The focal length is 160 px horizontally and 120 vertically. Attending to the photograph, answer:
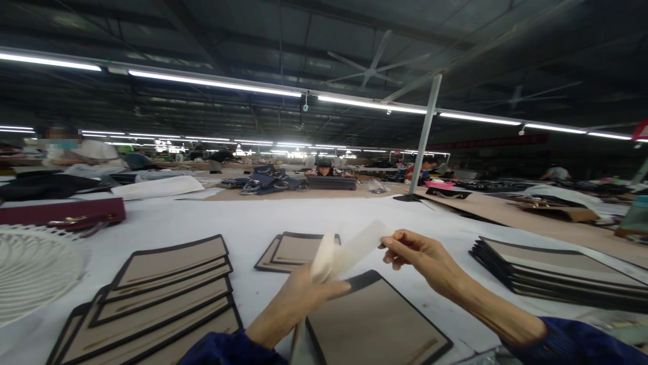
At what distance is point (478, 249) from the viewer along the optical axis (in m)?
0.46

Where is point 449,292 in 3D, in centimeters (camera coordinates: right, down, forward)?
(15.1, 16.7, 18.5)

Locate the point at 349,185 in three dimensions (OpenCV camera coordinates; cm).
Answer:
(26.6, 0.4, 148.7)

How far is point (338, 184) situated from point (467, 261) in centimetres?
110.0

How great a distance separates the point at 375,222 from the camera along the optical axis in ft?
0.91

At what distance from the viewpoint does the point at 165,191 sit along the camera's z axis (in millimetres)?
997

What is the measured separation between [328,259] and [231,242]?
13.88 inches

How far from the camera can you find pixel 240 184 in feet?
4.54

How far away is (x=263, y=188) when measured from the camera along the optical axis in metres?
1.17

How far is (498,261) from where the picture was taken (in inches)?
15.23

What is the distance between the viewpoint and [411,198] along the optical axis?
1.09 meters

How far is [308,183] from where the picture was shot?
1448 mm

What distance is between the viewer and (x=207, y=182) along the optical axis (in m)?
1.27

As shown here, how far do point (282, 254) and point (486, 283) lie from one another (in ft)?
1.57

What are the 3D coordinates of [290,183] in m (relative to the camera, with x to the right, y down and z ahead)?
(-0.256, -0.018, 1.324)
